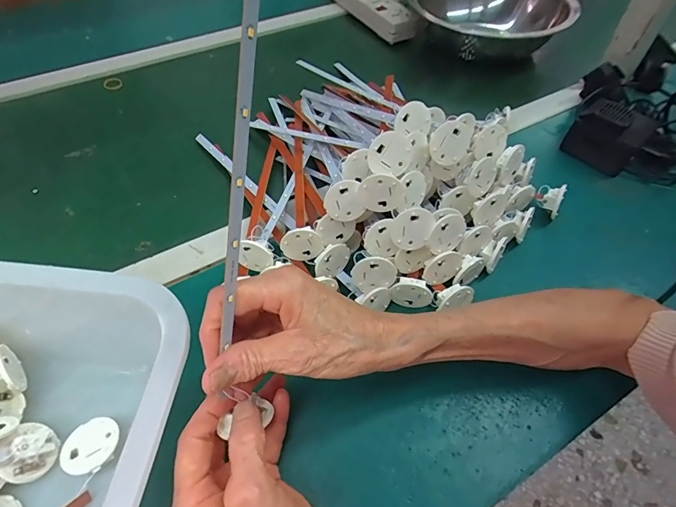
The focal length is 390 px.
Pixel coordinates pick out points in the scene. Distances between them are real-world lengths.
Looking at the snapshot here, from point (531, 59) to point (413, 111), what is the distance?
0.443m

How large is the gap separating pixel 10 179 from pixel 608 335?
645 millimetres

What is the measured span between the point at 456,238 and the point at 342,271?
10.9 cm

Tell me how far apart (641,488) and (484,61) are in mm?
1045

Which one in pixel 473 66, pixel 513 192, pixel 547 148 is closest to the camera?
pixel 513 192

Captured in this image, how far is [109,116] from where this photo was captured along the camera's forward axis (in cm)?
56.9

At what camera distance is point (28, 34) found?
711 millimetres

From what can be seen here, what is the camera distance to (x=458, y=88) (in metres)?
0.704

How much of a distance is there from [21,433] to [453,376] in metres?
0.327

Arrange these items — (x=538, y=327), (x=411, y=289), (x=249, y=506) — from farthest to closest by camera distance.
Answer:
(x=411, y=289)
(x=538, y=327)
(x=249, y=506)

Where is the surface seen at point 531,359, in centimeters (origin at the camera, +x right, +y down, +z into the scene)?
(14.5, 8.0, 29.6)

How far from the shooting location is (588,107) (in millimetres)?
470

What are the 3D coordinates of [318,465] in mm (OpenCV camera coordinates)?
(-15, 158, 294)

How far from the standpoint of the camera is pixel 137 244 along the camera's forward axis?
16.46 inches

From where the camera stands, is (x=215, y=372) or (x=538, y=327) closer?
(x=215, y=372)

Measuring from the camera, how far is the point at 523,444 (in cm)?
30.1

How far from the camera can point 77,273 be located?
281 millimetres

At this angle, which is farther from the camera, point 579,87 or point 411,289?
point 579,87

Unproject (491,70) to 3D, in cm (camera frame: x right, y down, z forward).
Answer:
(24.7, -29.3, 63.0)

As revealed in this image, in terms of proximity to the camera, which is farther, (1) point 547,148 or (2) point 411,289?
(1) point 547,148

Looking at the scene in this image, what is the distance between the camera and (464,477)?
0.949 feet

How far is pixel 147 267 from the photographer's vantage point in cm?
39.9

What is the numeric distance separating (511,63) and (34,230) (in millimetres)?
688
